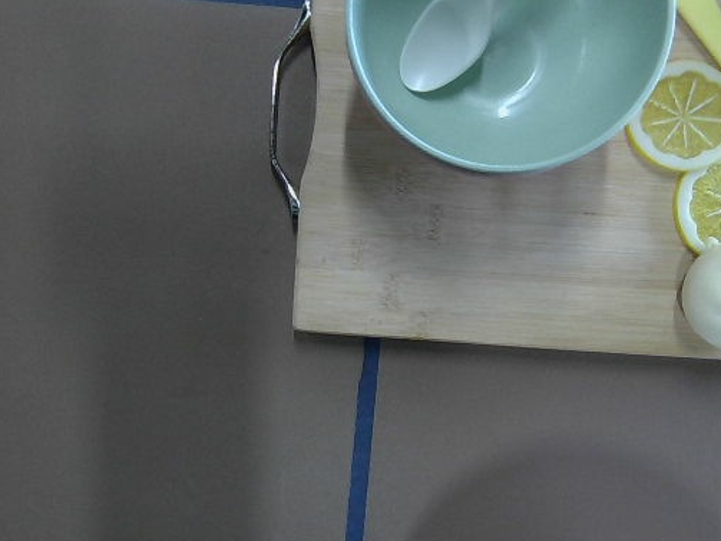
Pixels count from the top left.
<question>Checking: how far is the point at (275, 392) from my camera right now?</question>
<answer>0.361 meters</answer>
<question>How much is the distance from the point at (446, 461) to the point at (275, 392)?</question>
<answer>0.101 meters</answer>
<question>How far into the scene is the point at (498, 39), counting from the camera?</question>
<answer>0.325 meters</answer>
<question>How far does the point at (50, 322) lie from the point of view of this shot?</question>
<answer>0.361 meters</answer>
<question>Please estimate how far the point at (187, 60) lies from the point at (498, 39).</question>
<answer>0.164 meters</answer>
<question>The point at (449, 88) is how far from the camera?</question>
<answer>0.324 meters</answer>
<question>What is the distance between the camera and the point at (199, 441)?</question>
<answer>0.362 meters</answer>
